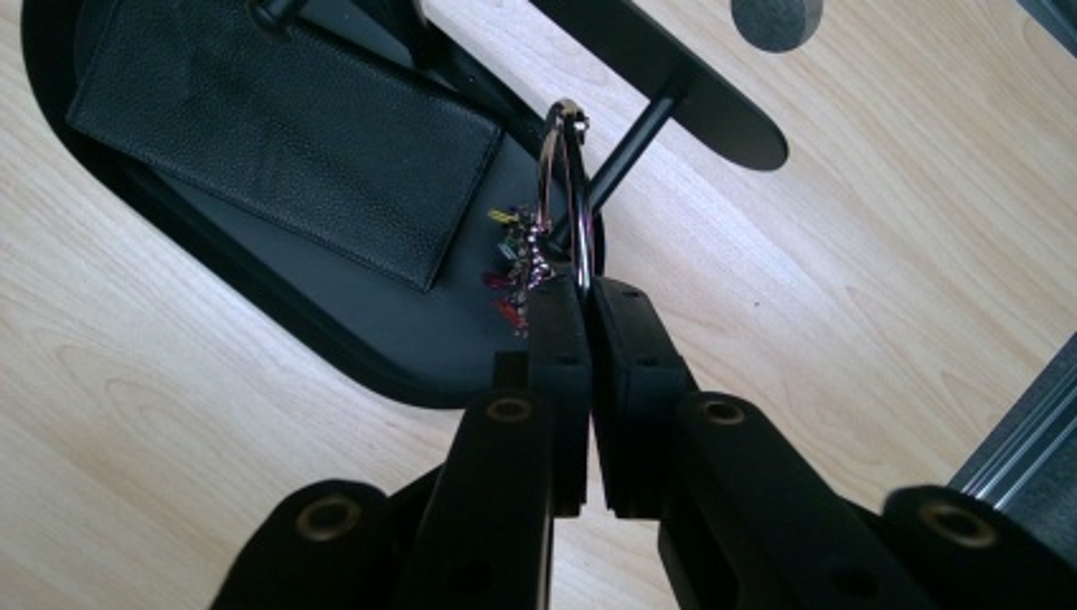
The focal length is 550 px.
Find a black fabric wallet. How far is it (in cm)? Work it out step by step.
Location: (293, 125)
Edges: (102, 37), (467, 205)
Size in the image = sqrt((467 - 102)^2 + (205 - 37)^2) = 402 px
True size ≈ 18.6 cm
Depth = focal length * true size / size in the image = 550 * 18.6 / 402 = 25.4 cm
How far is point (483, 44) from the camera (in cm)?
28.4
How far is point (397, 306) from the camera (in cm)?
29.1
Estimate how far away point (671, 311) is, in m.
0.30
